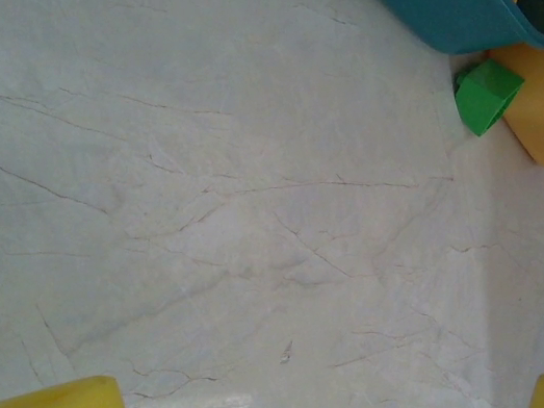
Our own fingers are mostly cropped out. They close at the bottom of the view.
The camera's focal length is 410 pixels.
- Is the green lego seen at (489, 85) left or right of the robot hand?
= right
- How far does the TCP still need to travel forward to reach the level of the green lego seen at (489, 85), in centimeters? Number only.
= 20.6
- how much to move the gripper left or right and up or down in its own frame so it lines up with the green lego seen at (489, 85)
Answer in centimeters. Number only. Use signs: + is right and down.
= 10.5, -4.9
